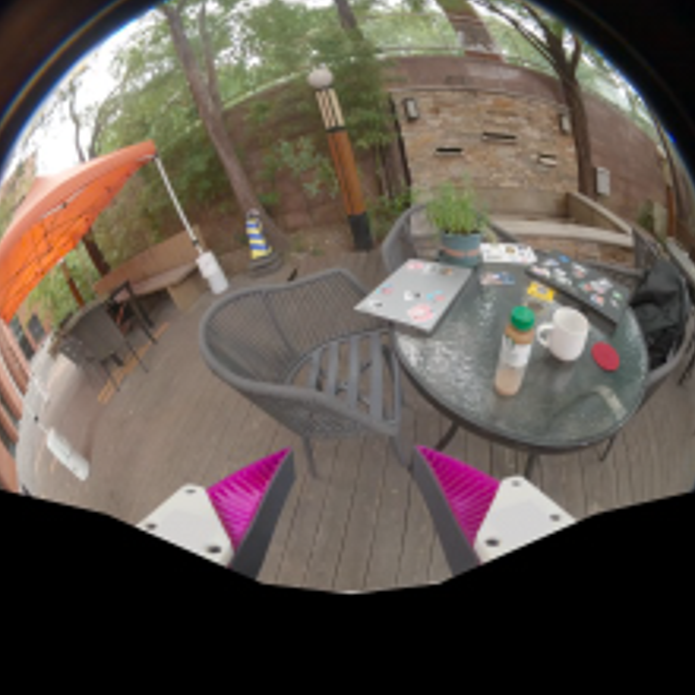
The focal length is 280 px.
Can you estimate how far the grey wicker chair at (314, 355) is from the point at (206, 273)?
Roughly 2.16 m
how far between the wooden deck at (172, 434) and the point at (241, 276)
Roughly 2.10 m
Give me the depth of the point at (393, 162).
Roughly 2.52 m
Need depth of the bottle from the camera.
Roughly 0.39 m
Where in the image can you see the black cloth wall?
Not in view
